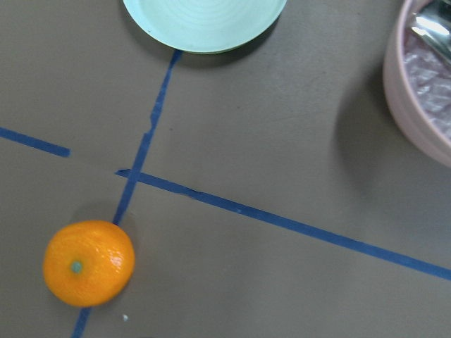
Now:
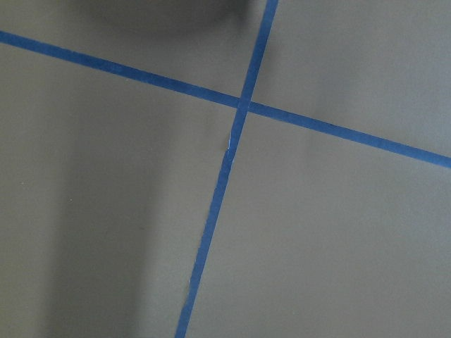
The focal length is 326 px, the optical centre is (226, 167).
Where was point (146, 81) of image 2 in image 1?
[432, 274]
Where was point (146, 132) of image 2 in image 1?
[432, 324]
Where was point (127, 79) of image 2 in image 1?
[414, 271]
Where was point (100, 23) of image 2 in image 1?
[390, 220]
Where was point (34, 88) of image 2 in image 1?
[329, 277]
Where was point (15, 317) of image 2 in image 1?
out of view
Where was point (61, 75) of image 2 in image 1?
[354, 266]
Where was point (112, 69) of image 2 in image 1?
[401, 262]
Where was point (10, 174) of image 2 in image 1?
out of view
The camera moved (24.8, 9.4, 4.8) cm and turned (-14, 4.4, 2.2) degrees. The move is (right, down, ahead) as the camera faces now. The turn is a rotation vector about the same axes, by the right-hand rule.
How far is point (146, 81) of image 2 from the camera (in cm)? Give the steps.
Same point in image 1: (432, 274)
Lens distortion: small
With the camera's turn undone = (432, 274) rotated by (14, -4.4, -2.2) degrees = (393, 181)
Shift in x = 393 − 146 = 247 px
Pixels from centre = 393 − 226 = 167 px
Depth = (focal length × move right − pixels from centre × move ahead) / shift = (326 × 24.8 − 167 × 4.8) / 247 = (8084.8 − 801.6) / 247 = 7283.2 / 247 = 29.5 cm
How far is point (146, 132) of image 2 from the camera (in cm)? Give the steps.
Same point in image 1: (432, 324)
Lens distortion: small
With the camera's turn undone = (432, 324) rotated by (14, -4.4, -2.2) degrees = (388, 224)
Shift in x = 388 − 146 = 242 px
Pixels from centre = 388 − 226 = 162 px
Depth = (focal length × move right − pixels from centre × move ahead) / shift = (326 × 24.8 − 162 × 4.8) / 242 = (8084.8 − 777.6) / 242 = 7307.2 / 242 = 30.2 cm
